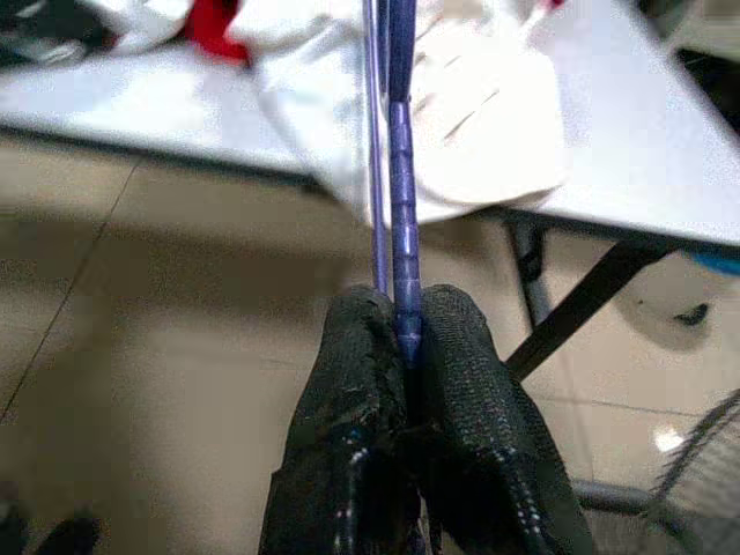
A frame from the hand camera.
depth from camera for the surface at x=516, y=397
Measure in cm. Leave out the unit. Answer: 6.4
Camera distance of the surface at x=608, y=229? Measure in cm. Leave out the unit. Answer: 30.7
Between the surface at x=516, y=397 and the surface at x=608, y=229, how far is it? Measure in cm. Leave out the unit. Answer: 28.2
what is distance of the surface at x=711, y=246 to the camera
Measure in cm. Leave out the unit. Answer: 32.1
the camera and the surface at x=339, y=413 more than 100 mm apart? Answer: nope
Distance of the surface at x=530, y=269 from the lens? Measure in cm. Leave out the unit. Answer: 61.9
